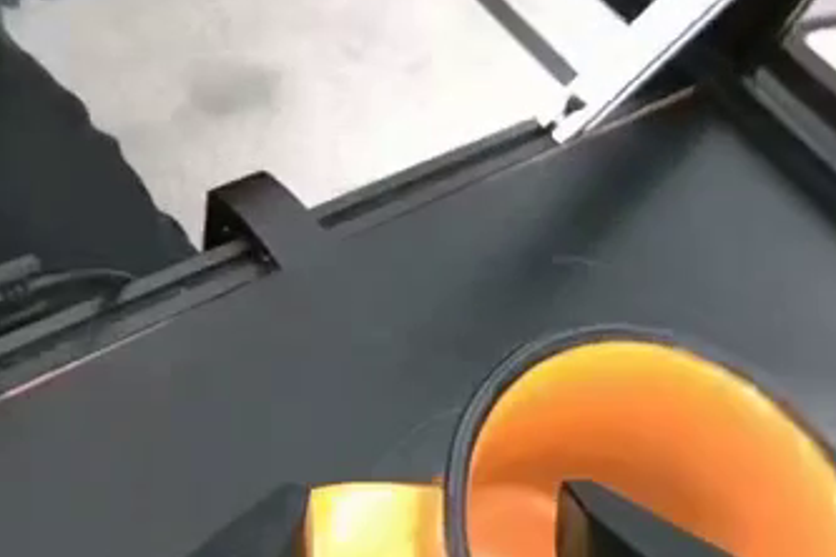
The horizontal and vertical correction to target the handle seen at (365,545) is one centimetre to the left and four centimetres down.
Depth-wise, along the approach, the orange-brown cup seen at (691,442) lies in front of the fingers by nine centimetres.
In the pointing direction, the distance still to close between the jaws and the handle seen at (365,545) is five centimetres.
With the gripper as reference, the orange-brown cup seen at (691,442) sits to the right.
